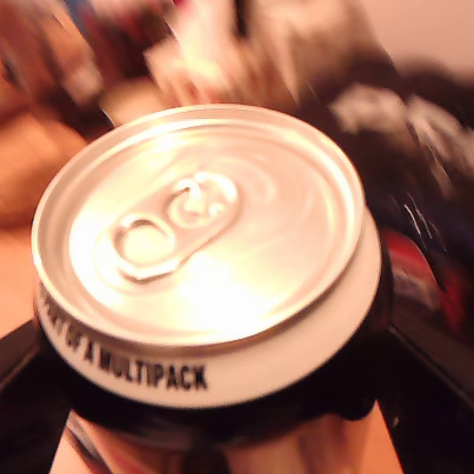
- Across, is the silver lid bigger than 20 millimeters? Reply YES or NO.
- YES
